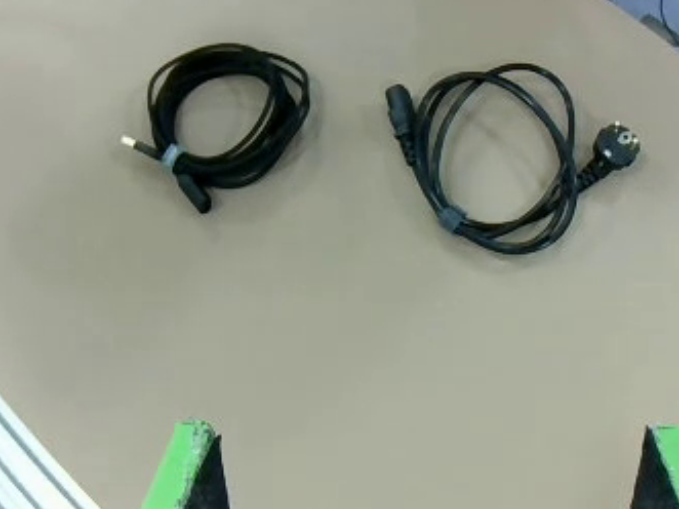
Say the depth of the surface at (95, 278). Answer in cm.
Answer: around 54.4 cm
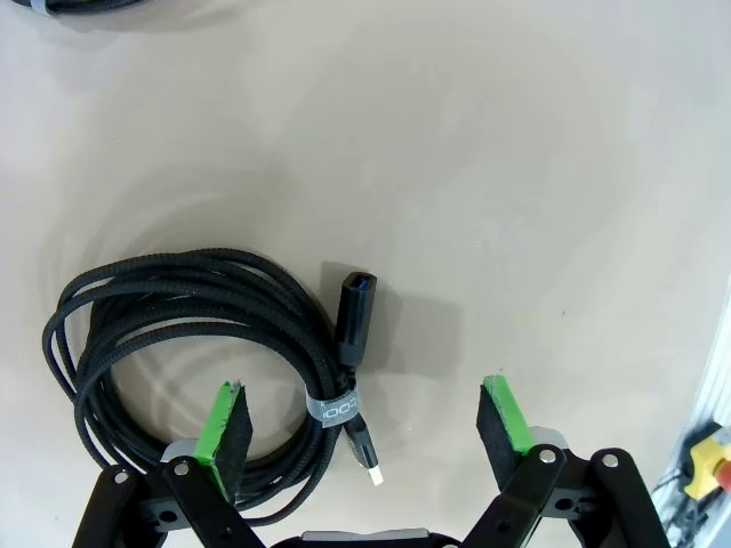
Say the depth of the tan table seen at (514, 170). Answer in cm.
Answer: around 14.5 cm
